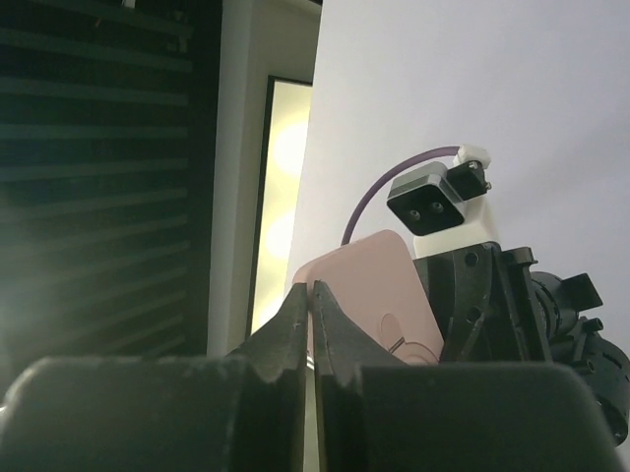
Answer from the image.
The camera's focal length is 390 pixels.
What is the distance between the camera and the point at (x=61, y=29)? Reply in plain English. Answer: The photo places the point at (x=61, y=29) at a depth of 1.8 m.
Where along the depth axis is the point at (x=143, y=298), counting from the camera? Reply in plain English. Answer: The camera is separated from the point at (x=143, y=298) by 2.6 m.
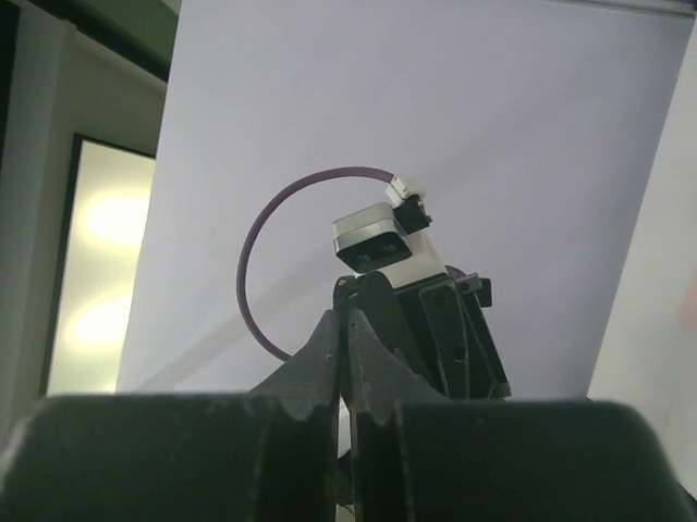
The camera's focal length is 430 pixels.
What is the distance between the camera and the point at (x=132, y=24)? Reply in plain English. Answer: The photo places the point at (x=132, y=24) at a depth of 2.0 m.
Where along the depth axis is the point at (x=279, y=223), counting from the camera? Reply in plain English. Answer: The camera is separated from the point at (x=279, y=223) by 0.9 m.
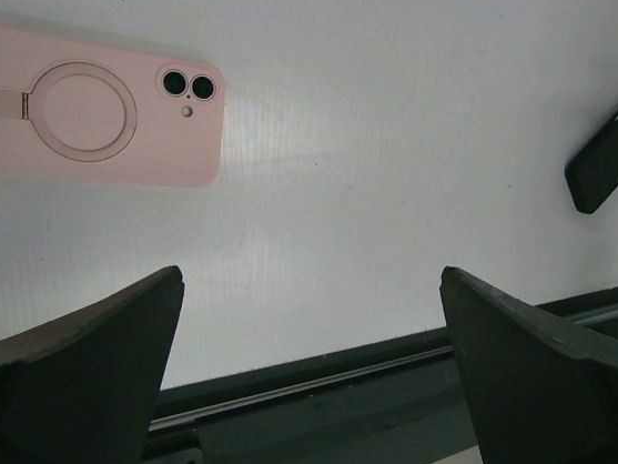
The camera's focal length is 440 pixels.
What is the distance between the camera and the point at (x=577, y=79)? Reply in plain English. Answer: The photo places the point at (x=577, y=79) at a depth of 0.4 m.
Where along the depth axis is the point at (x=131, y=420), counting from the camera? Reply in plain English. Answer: The camera is separated from the point at (x=131, y=420) by 0.1 m.
